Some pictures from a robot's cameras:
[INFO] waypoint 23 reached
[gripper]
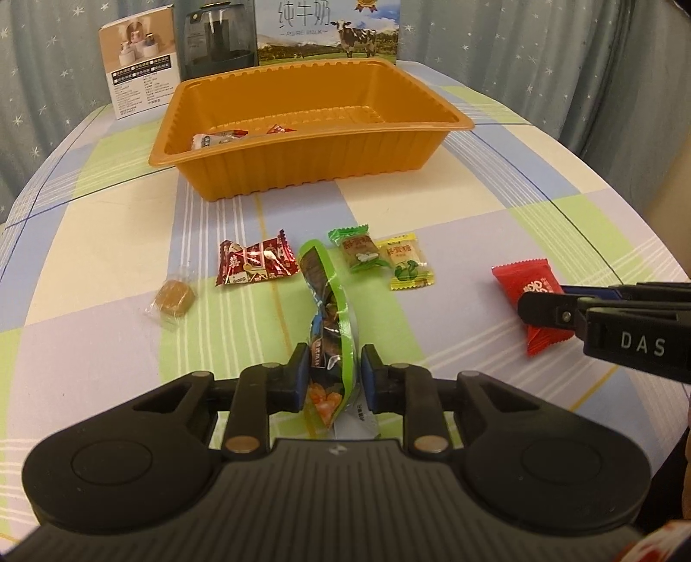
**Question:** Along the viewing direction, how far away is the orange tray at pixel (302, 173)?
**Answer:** Around 26.4 centimeters.

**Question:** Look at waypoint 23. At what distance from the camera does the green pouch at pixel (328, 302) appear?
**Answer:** Estimated at 14.5 centimeters.

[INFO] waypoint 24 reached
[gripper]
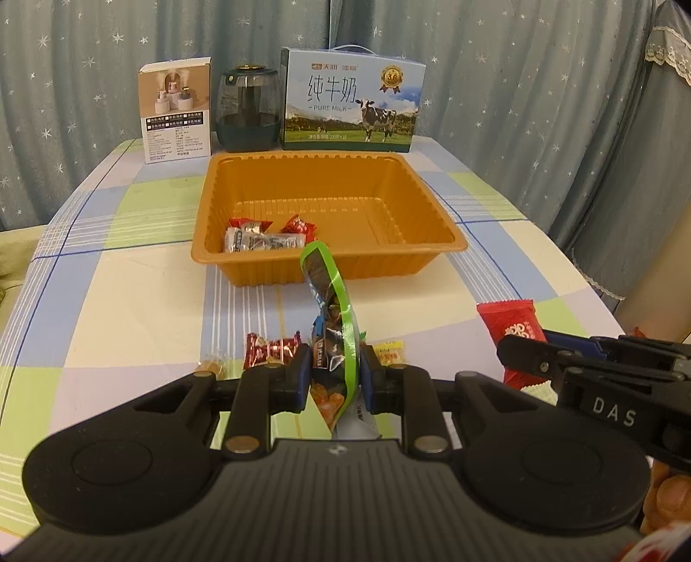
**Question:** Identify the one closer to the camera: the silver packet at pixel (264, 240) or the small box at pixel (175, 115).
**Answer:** That's the silver packet.

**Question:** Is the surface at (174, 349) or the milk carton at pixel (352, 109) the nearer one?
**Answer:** The nearer one is the surface at (174, 349).

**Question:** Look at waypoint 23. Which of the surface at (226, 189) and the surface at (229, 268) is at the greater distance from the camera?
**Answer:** Looks like the surface at (226, 189).

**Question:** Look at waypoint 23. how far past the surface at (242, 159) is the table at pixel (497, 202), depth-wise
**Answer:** My estimate is 4.7 centimeters.

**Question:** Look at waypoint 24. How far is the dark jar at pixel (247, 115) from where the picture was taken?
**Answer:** It's 50.7 centimeters away.

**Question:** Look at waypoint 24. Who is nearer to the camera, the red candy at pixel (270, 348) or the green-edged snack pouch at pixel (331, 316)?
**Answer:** The green-edged snack pouch is nearer.

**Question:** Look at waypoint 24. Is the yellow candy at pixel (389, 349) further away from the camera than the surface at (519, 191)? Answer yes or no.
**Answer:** No.

